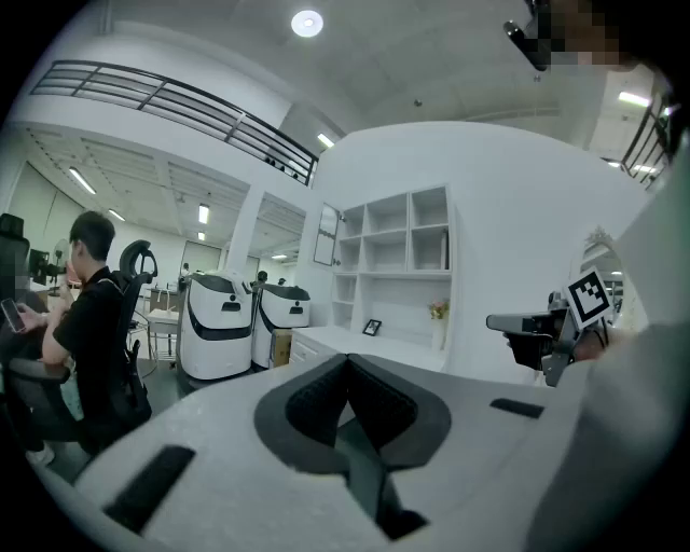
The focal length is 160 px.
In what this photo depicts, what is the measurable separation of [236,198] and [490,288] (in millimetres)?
3804

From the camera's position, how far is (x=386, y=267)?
4.683 ft

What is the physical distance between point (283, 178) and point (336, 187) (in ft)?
2.86

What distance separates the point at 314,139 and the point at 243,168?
3256 mm

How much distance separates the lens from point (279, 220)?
132.39 inches

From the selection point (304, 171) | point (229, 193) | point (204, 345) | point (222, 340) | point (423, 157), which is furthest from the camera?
point (304, 171)

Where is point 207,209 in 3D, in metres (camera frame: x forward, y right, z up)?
(2.384, -2.568, 1.218)

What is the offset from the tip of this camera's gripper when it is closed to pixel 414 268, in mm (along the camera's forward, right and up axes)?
(995, 487, 94)

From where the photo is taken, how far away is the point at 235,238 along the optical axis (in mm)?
1830

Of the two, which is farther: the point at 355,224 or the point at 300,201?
the point at 300,201

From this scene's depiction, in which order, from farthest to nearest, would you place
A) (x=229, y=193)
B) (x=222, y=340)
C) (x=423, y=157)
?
(x=229, y=193) → (x=423, y=157) → (x=222, y=340)

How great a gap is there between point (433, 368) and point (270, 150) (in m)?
3.46

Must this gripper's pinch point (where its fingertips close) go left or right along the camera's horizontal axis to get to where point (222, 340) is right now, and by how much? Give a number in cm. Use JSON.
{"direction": "left", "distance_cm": 100.7}

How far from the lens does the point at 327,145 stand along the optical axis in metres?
4.08

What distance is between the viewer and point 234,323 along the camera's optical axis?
118.2 cm

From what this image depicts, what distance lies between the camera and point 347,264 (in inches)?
64.19

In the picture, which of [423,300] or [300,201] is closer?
[423,300]

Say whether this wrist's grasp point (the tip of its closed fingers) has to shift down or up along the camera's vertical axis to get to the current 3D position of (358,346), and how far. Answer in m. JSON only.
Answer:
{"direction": "down", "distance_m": 0.402}

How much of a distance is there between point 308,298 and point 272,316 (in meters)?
0.46

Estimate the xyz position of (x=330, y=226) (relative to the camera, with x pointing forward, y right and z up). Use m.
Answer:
(1.459, -0.134, 0.441)

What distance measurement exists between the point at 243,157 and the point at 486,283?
9.847 feet

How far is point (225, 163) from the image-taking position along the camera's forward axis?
1585mm

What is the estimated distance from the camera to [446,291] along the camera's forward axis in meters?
1.06

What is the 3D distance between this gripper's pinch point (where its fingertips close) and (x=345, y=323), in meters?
1.51

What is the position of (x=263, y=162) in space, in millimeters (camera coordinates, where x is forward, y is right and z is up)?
(1946, -1185, 1642)

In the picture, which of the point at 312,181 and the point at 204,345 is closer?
the point at 204,345

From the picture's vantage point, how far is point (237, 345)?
3.909 feet
